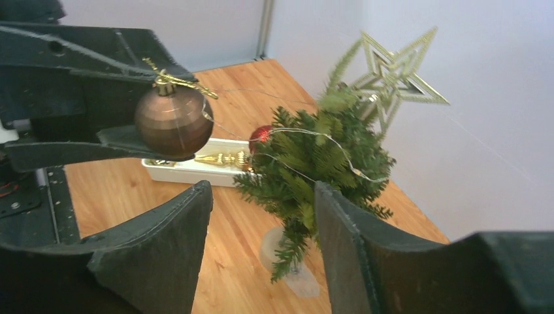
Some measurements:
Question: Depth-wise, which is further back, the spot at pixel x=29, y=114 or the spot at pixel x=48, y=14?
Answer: the spot at pixel x=48, y=14

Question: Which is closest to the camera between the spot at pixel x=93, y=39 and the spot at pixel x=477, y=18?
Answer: the spot at pixel x=93, y=39

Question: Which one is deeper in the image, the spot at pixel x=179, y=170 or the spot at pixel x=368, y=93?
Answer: the spot at pixel x=179, y=170

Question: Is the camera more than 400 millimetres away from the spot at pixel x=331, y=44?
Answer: yes

